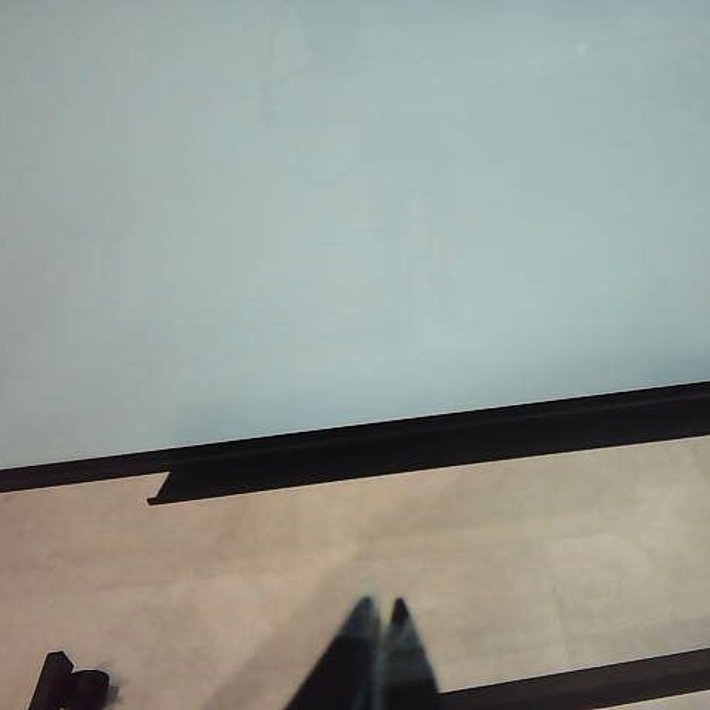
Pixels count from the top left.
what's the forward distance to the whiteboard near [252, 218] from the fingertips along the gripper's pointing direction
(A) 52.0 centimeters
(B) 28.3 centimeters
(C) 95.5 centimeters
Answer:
B
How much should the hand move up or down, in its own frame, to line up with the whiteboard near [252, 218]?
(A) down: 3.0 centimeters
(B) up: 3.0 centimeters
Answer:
A
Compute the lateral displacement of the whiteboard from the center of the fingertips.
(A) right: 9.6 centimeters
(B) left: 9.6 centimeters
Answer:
B
